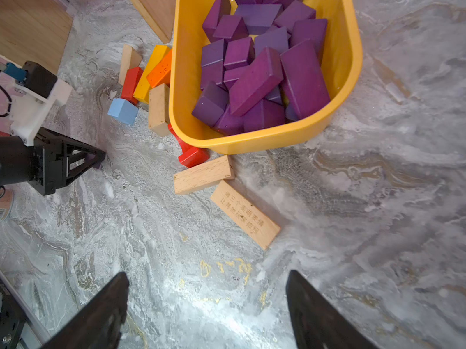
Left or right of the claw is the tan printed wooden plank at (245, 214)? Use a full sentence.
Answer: To center on the tan printed wooden plank at (245, 214), the arm must translate right.
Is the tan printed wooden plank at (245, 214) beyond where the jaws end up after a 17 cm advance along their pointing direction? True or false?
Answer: false
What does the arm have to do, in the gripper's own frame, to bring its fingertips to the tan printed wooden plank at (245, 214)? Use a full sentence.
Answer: The gripper should go 4.0 cm to the right, 3.6 cm down and 9.5 cm forward.
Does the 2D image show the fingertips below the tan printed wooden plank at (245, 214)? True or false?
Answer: True.
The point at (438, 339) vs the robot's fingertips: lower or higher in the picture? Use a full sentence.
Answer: The point at (438, 339) is lower in the picture.
